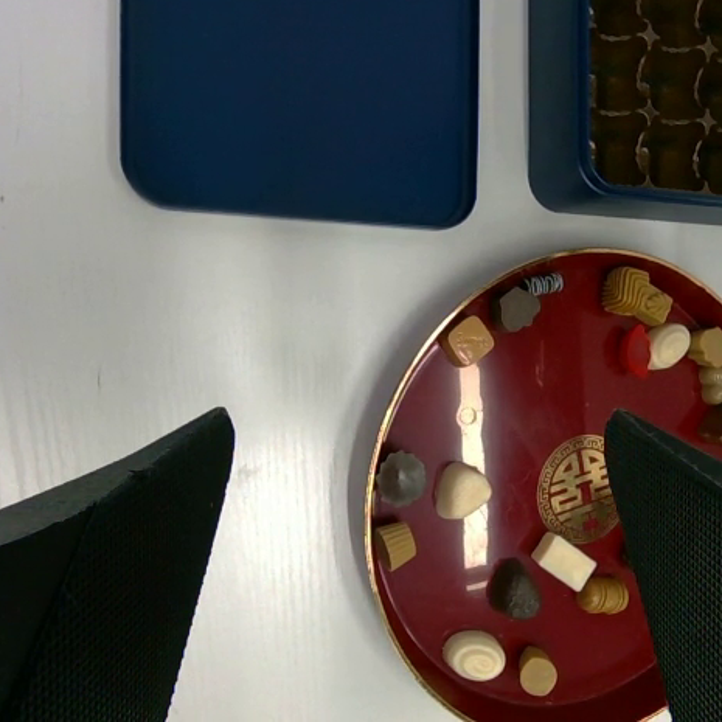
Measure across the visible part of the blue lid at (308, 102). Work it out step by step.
True span ≈ 19.0 cm
Edges: (121, 102), (475, 102)
Span in the image = 475 - 121 = 354 px
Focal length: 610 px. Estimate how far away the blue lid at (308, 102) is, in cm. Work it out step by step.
Depth = focal length · true span / span in the image = 610 · 19.0 / 354 = 32.7 cm
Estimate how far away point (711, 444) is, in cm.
42.3
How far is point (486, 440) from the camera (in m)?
0.36
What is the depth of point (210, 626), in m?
0.32
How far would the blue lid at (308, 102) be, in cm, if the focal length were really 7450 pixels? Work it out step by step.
Depth = focal length · true span / span in the image = 7450 · 19.0 / 354 = 399.9 cm
